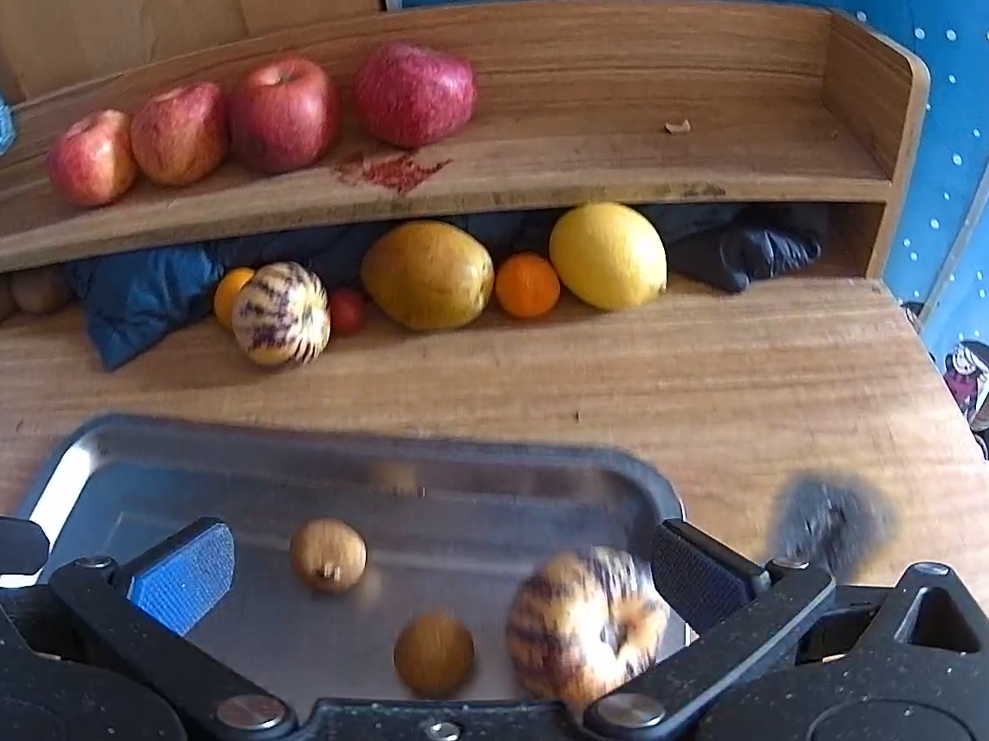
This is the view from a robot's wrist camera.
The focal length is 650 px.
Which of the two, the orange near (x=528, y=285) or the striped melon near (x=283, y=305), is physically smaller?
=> The orange.
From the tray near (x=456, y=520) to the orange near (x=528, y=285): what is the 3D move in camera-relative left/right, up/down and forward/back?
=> 3.8 cm right; 10.5 cm up; 6.5 cm forward.
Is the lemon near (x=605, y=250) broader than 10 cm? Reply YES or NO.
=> NO.
